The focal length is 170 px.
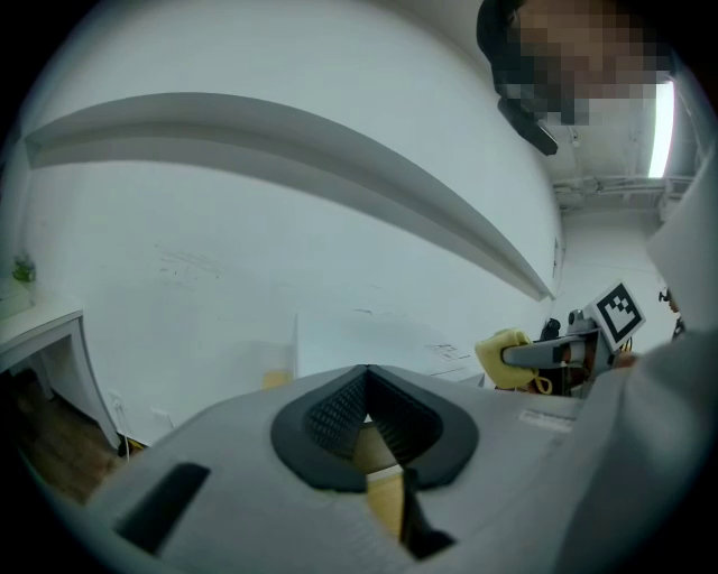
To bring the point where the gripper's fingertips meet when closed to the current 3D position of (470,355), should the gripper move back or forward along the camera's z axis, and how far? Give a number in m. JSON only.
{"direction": "forward", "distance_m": 0.211}

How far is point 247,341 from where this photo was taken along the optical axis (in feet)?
1.52

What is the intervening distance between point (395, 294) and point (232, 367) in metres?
0.64

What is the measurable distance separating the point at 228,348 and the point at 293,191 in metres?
0.54

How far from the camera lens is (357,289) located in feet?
1.95

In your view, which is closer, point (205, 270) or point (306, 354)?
point (306, 354)

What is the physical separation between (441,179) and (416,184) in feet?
0.31

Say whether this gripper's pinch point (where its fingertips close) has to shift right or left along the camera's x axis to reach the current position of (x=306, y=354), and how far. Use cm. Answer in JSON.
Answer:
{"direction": "left", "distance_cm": 8.4}

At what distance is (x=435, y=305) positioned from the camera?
29.97 inches

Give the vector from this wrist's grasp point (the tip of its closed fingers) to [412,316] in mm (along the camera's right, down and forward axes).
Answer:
(214, 81, 600)

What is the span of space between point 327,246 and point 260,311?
293 mm

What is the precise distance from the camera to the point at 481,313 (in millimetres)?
954

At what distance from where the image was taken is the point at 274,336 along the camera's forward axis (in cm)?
49.7

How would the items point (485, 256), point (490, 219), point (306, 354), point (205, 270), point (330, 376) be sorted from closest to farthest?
point (330, 376) < point (306, 354) < point (205, 270) < point (490, 219) < point (485, 256)

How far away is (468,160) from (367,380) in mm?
844

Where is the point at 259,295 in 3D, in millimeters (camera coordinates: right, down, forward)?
(-308, 29, 469)

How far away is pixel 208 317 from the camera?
409mm

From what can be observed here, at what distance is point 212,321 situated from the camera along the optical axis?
0.42m

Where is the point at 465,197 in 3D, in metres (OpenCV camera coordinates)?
(0.396, -0.337, 0.545)

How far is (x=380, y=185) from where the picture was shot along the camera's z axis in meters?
0.58

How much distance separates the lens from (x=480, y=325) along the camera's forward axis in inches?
38.10

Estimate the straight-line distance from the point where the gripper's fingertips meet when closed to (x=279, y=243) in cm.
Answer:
48.2

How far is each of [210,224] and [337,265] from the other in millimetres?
418

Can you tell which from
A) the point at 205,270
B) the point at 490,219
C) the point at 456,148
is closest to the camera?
the point at 205,270

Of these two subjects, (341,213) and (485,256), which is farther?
(485,256)

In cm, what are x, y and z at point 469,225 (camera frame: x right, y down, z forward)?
(55.2, -30.7, 75.1)
